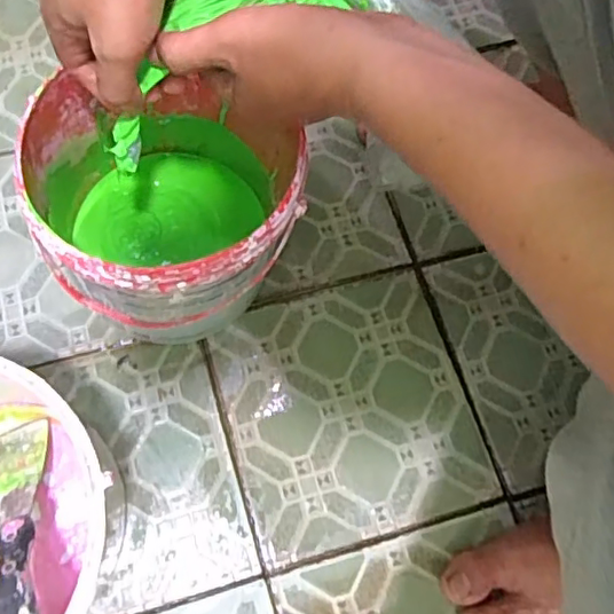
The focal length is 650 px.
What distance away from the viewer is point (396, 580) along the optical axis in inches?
21.25

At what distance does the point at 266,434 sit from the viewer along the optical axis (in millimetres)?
549

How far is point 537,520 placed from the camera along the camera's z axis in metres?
0.567

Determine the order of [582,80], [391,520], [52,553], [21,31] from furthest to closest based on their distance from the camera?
[21,31] > [391,520] > [52,553] > [582,80]

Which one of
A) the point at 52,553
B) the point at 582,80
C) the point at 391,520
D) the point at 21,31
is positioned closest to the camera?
the point at 582,80

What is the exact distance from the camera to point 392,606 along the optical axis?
21.05 inches

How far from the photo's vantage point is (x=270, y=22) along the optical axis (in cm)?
29.4

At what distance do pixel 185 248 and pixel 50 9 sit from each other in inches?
10.69

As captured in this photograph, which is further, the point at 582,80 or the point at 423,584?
the point at 423,584

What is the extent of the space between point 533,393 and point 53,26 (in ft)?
1.579

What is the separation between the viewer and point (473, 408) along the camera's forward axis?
0.588 m

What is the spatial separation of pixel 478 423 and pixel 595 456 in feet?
0.734

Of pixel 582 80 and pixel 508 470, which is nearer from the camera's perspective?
pixel 582 80

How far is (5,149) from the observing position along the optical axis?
0.577m

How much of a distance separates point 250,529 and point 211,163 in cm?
30.9

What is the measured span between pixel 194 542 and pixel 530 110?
401 millimetres

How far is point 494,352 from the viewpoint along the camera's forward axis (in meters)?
0.602

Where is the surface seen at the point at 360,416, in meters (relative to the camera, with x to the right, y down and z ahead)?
(0.042, 0.089, 0.566)

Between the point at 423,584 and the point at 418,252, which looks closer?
the point at 423,584

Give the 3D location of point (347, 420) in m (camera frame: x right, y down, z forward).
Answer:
(0.031, 0.093, 0.563)

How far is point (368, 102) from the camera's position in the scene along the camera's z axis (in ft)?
0.939

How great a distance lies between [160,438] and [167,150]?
25.0 cm

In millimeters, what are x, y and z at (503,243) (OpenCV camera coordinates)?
(79, -27, 276)
